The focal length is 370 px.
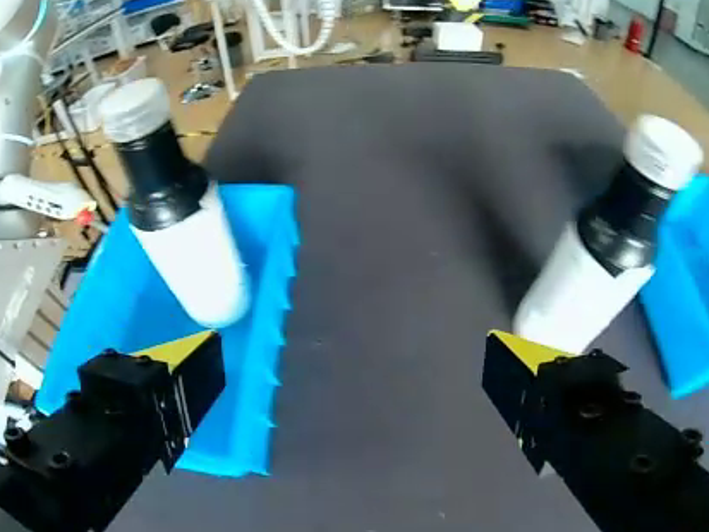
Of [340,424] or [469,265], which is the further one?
[469,265]

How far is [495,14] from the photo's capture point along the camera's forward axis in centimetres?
288.3

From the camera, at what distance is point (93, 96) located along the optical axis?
2.02 meters

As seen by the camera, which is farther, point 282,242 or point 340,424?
point 282,242

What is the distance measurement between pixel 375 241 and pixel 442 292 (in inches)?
3.32

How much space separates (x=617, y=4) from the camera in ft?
9.18

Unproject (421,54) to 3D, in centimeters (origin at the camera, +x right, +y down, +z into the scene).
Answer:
(44.6, -141.1, 210.8)

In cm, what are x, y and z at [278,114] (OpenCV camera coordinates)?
(-11.7, -22.8, 51.0)

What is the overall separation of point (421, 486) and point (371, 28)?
3603 mm

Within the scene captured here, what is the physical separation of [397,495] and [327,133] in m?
0.43

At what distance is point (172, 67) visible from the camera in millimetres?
2644

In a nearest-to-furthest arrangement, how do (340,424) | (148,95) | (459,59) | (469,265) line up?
1. (148,95)
2. (340,424)
3. (469,265)
4. (459,59)

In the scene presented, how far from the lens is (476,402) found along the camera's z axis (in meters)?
0.25

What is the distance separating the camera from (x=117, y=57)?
2965 mm

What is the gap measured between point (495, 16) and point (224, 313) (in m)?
3.96

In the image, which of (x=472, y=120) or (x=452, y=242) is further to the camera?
(x=472, y=120)

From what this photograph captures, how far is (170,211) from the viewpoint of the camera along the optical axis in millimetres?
194

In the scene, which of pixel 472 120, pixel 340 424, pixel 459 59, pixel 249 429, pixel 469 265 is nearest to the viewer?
pixel 249 429

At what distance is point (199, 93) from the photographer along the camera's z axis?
218.5cm

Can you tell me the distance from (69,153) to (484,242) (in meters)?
1.51

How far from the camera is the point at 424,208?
37.4 cm

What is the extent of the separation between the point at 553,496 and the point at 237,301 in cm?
28.7

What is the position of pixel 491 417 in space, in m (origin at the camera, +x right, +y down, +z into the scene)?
(0.098, 0.115, 0.238)
